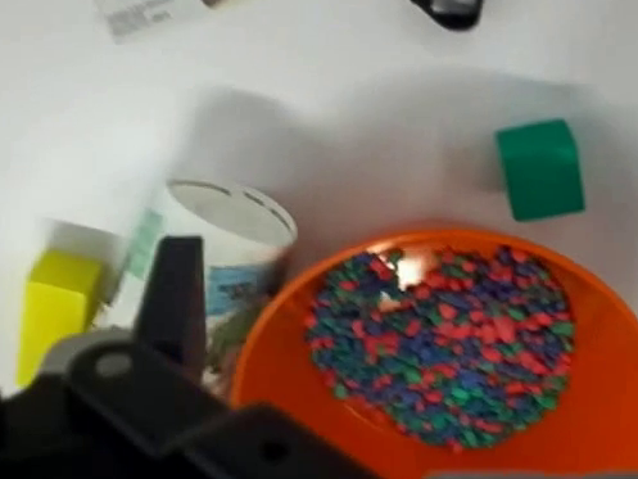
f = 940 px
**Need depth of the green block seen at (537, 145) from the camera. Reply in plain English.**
From where the picture was taken, the green block seen at (537, 145) is about 38.7 cm away.

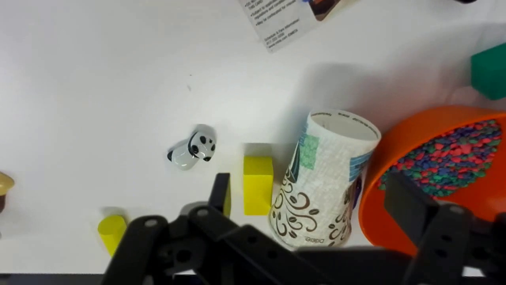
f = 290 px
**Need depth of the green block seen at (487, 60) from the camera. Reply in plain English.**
From where the picture was taken, the green block seen at (487, 60) is about 22.8 cm away.

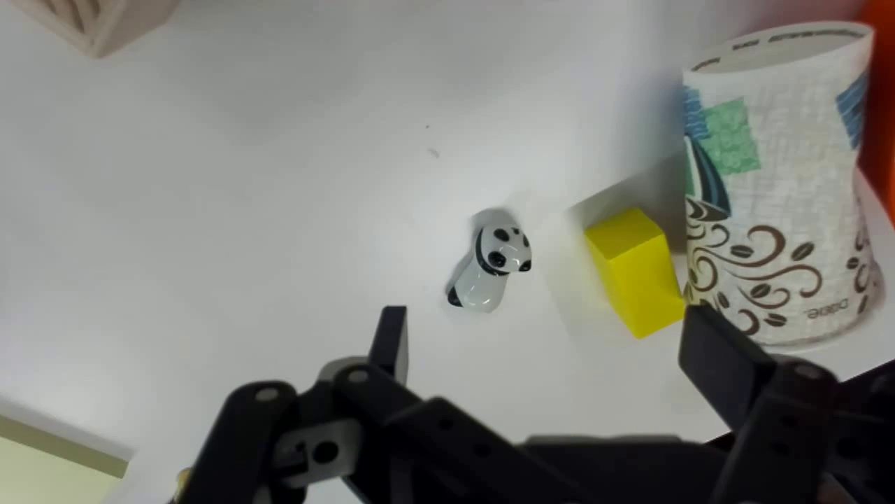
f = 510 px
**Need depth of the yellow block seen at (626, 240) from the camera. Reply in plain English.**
From where the picture was taken, the yellow block seen at (626, 240) is about 24.9 cm away.

